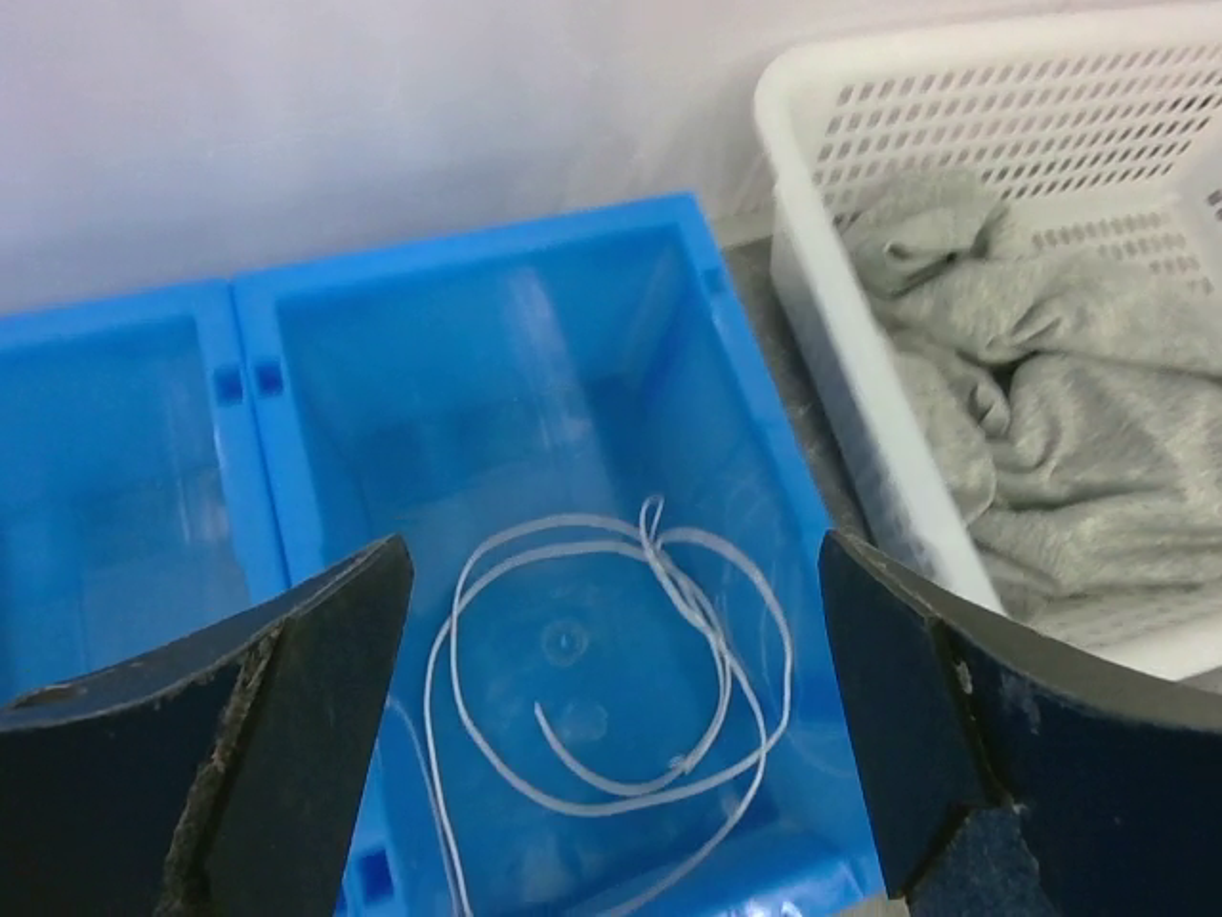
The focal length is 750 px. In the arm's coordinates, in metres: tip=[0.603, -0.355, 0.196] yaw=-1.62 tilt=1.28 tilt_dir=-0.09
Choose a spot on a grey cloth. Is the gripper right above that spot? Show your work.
Grey cloth: at (1062, 371)
Where the gripper would land: (556, 667)
Error right in the picture ≈ 0.202 m
Error up in the picture ≈ 0.113 m
Picture right, in the arm's axes = (cos(yaw), sin(yaw)) = (cos(-1.62), sin(-1.62)) = (-0.049, -0.999)
Picture up, in the arm's axes = (-sin(yaw), cos(yaw)) = (0.999, -0.049)
Move = error right × picture right + error up × picture up = 0.202 × (-0.049, -0.999) + 0.113 × (0.999, -0.049) = (0.103, -0.207) m
Goal = tip + move = (0.603, -0.355) + (0.103, -0.207) = (0.706, -0.562) m
Distance to move = √(0.103² + (-0.207)²) = 0.231 m
Lined up (within 0.02 m)? 0.231 ≥ 0.02, so no
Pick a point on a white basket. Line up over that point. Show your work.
White basket: at (1083, 115)
Where the gripper would land: (556, 667)
Error right in the picture ≈ 0.252 m
Error up in the picture ≈ 0.266 m
Picture right, in the arm's axes = (cos(yaw), sin(yaw)) = (cos(-1.62), sin(-1.62)) = (-0.049, -0.999)
Picture up, in the arm's axes = (-sin(yaw), cos(yaw)) = (0.999, -0.049)
Move = error right × picture right + error up × picture up = 0.252 × (-0.049, -0.999) + 0.266 × (0.999, -0.049) = (0.253, -0.265) m
Goal = tip + move = (0.603, -0.355) + (0.253, -0.265) = (0.856, -0.620) m
Distance to move = √(0.253² + (-0.265)²) = 0.366 m
Already lined up (within 0.02 m)? 0.366 ≥ 0.02, so no
